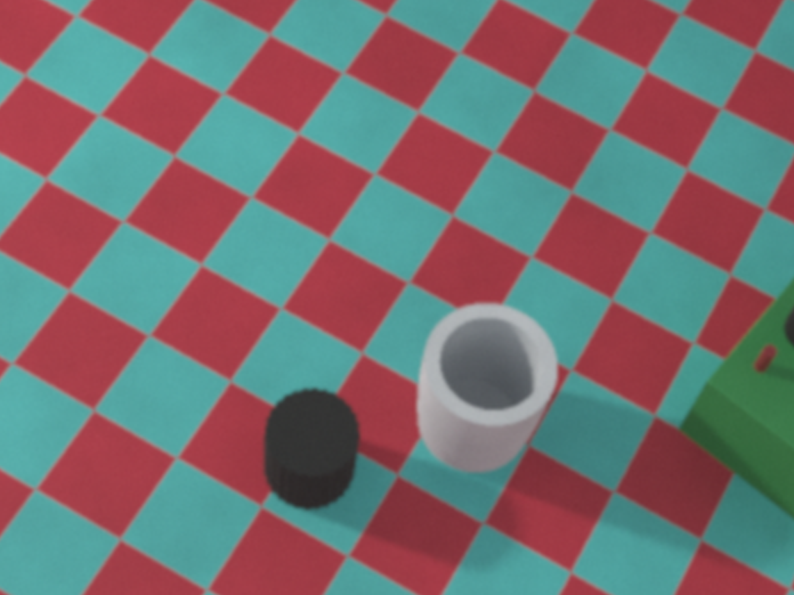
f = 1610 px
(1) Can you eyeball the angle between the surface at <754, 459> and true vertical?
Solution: About 0°
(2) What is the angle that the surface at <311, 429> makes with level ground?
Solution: About 0°
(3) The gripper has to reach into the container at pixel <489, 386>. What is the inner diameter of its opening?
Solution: About 1.3 inches
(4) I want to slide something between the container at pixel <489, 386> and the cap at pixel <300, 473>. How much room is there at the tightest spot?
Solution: About 0.9 inches
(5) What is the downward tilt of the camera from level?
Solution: About 62°
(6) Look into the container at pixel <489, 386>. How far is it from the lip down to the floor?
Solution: About 1.7 inches
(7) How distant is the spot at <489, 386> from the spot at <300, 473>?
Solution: About 3.2 inches
